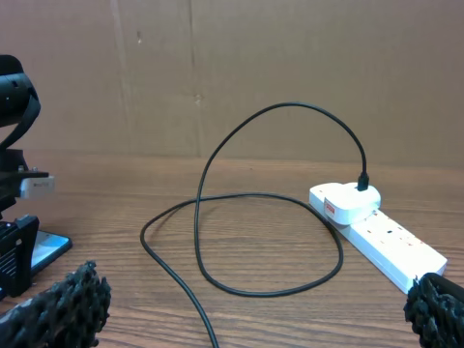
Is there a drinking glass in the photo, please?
No, there isn't.
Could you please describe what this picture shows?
A black cable loops across a brown wooden surface to a plug in a white power strip, with a black robotic arm or gripper at the left and dark gripper tips at the lower corners.
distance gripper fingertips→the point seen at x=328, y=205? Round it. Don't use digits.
Thirty-two centimetres.
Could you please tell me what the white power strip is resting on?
The brown wooden surface.
